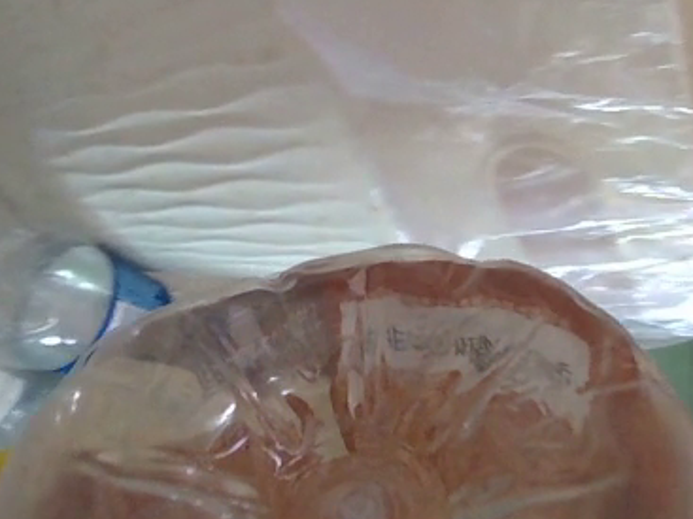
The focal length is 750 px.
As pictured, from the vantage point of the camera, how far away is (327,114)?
216mm

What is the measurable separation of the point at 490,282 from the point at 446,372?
11 mm

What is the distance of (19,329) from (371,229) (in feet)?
0.515

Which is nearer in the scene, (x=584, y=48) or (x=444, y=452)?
(x=444, y=452)

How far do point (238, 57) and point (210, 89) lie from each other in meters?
0.019

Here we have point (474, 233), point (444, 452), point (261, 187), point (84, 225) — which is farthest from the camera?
point (84, 225)

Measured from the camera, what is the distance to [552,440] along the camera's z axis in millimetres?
70

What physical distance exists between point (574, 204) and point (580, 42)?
0.044 meters

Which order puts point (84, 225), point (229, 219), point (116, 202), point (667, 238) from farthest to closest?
point (84, 225), point (116, 202), point (229, 219), point (667, 238)

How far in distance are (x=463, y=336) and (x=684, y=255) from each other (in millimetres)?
144

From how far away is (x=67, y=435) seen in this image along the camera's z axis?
0.070 meters

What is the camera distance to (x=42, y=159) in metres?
0.309

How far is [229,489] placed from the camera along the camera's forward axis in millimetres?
67

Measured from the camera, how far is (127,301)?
1.092 feet

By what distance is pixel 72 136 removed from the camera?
0.289 metres

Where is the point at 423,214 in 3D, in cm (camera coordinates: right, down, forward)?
(2.3, -1.4, 21.8)

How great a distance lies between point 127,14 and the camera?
0.817ft

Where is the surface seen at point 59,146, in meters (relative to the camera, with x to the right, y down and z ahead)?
(-0.116, -0.046, 0.297)

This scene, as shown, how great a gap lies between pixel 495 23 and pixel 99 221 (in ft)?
0.695

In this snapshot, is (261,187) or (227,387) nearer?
(227,387)

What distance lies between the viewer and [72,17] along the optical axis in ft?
0.876

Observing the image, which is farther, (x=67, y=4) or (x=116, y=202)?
(x=116, y=202)

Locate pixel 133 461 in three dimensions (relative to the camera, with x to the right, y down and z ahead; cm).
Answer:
(-1.9, 1.8, 6.8)
